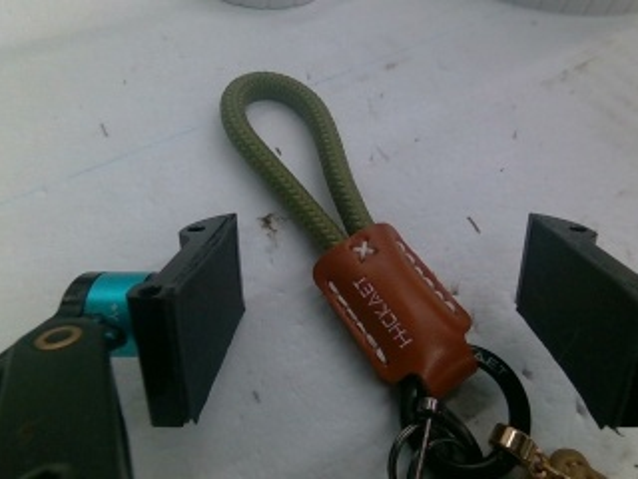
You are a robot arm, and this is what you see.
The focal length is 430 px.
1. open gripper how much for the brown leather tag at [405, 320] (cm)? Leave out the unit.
2.3
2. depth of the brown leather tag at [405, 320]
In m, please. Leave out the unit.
0.094
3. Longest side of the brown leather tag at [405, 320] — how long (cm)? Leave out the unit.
4.0
